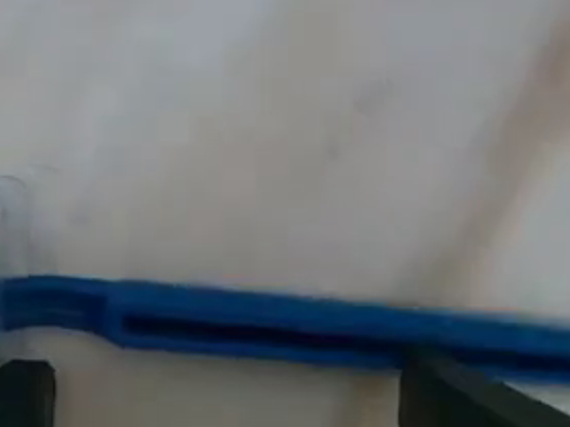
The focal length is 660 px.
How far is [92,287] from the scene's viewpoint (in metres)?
0.105

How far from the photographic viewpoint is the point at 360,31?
0.431 ft

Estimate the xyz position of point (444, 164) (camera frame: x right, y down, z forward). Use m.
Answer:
(0.028, -0.009, 0.130)

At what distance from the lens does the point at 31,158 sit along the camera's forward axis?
0.366 feet

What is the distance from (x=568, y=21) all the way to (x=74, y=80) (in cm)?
9.6

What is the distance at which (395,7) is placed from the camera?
5.28 inches

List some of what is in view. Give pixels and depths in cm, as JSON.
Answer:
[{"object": "blue razor", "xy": [280, 325], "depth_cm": 10.9}]

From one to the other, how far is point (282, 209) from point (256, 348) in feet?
0.087

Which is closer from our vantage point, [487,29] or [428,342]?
[428,342]

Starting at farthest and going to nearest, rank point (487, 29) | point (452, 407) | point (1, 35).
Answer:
1. point (487, 29)
2. point (1, 35)
3. point (452, 407)

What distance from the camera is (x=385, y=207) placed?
0.126 meters

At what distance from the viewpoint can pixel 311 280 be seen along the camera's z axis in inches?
4.71

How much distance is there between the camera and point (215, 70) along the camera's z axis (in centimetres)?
12.3

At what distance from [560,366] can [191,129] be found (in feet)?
0.249

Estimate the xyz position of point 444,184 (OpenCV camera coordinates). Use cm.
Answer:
(2.8, -0.5, 12.9)

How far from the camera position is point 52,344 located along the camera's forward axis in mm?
104

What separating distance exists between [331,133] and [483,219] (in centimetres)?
3.2

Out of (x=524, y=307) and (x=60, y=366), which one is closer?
(x=60, y=366)
